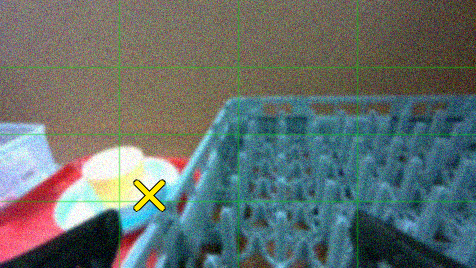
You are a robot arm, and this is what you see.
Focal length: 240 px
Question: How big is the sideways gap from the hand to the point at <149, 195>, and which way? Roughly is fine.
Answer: left: 11 cm

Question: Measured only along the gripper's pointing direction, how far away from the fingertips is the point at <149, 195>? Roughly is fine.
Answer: around 18 cm

